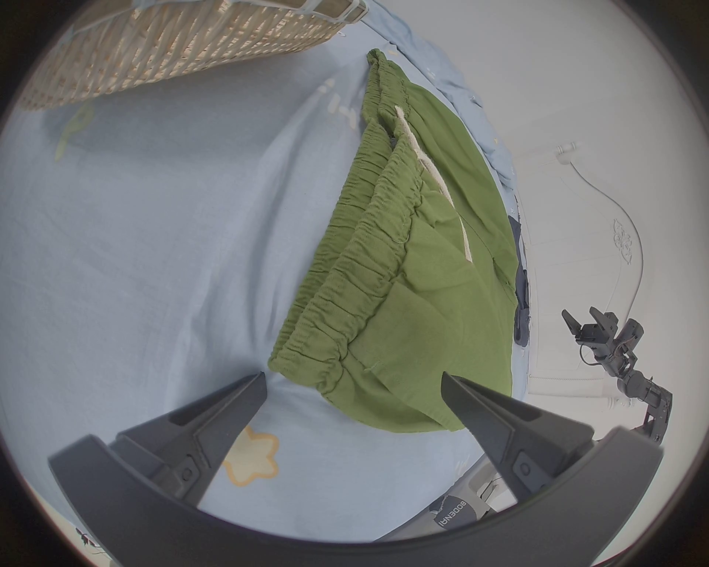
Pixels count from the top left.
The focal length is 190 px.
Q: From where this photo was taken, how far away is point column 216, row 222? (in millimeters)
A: 73 mm
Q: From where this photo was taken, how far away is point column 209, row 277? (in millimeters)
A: 70 mm
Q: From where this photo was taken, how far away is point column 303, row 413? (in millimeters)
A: 88 mm
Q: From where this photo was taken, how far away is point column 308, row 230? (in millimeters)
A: 103 mm
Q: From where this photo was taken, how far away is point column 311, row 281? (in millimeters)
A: 98 mm
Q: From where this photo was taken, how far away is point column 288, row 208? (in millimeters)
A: 96 mm
